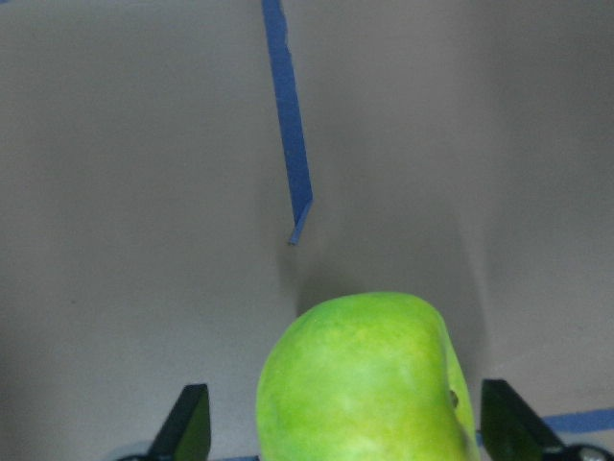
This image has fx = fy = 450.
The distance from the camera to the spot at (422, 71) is 196 mm.
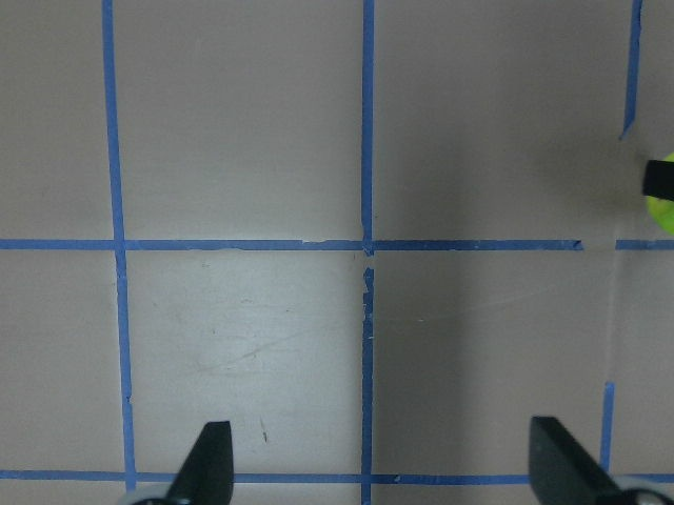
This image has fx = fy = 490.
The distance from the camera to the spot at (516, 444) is 490 mm.
